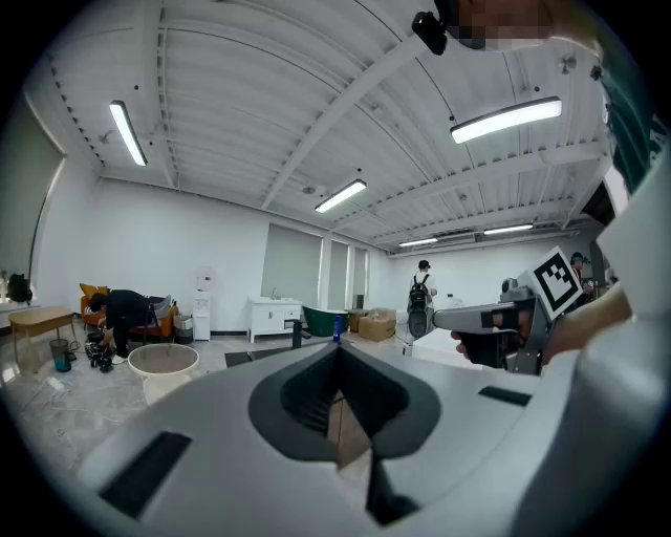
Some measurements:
(1) The spot at (464, 253): how much farther than the spot at (451, 165)? Measure in centimeters.
Solution: 225
(2) i need the depth for the spot at (201, 209)
Measure in centimeters.
Solution: 231
(3) Quick one: depth of the spot at (229, 149)? Measure in centimeters.
Solution: 155
(4) Does the spot at (368, 197) fall at a range of less than 500 cm from the camera? Answer yes or no.
Solution: yes
(5) Report the depth value at the spot at (436, 272). Measure in centimeters.
Solution: 446
